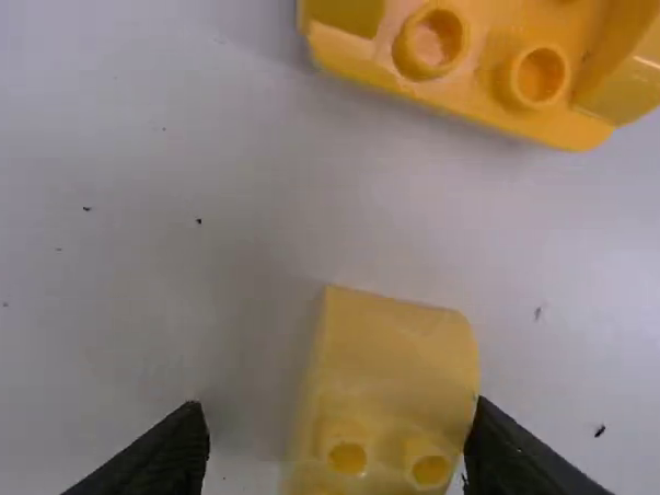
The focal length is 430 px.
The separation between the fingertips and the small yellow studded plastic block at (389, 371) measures 27 millimetres.
